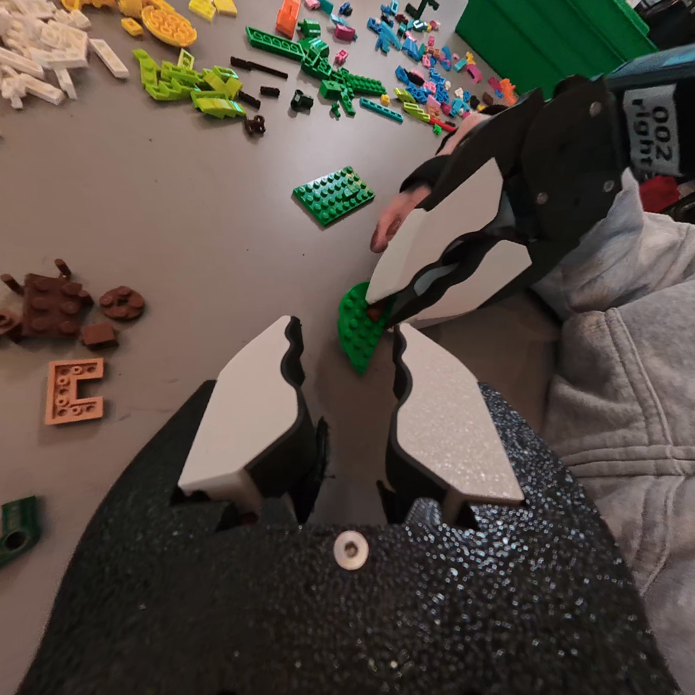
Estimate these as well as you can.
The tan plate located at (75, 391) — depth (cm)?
11.2 cm.
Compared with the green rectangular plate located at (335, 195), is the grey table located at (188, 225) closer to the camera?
Yes.
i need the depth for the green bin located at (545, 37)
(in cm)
42.9 cm.
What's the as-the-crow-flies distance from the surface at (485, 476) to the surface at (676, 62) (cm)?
18.3 cm.
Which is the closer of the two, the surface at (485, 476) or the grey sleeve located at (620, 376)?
The surface at (485, 476).
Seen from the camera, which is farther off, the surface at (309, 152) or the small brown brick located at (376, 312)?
The surface at (309, 152).
